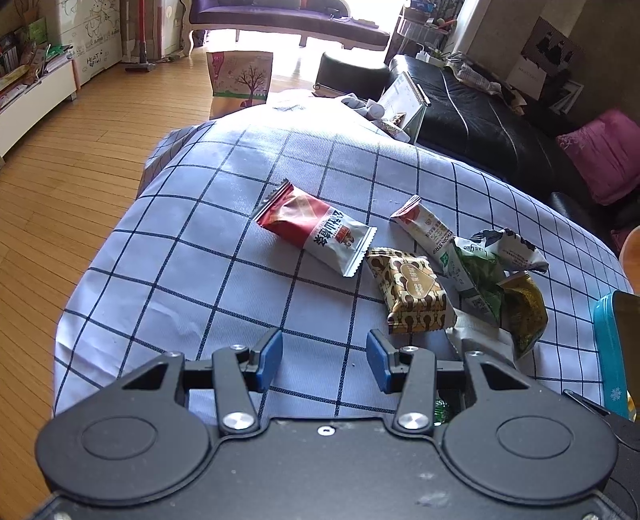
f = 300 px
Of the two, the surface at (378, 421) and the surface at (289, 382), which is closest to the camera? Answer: the surface at (378, 421)
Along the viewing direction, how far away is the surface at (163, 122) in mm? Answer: 1159 millimeters
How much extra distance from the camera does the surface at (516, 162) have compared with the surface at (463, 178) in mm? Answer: 663 millimeters
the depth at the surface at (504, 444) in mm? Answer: 48 millimeters
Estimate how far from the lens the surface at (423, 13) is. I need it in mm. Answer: 1384 millimeters
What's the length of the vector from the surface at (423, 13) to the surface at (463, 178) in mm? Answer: 1978 millimeters
